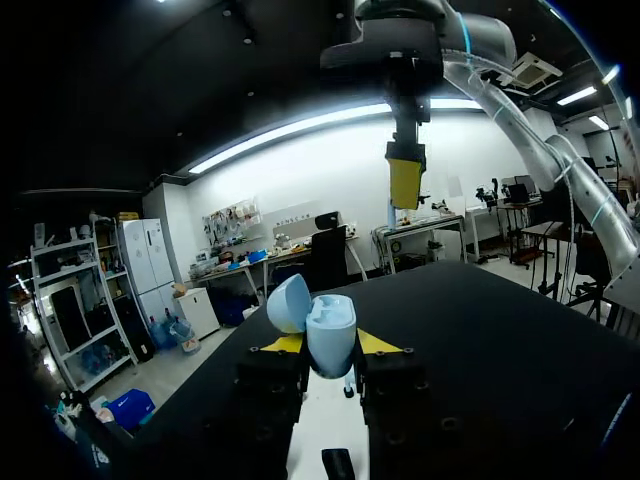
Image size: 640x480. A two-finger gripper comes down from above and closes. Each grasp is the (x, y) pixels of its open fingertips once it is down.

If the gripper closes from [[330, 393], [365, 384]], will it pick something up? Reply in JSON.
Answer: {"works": true}

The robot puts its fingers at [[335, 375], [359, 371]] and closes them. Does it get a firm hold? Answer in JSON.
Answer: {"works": false, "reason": "misses"}

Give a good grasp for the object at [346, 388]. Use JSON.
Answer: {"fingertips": [[337, 389], [362, 385]]}

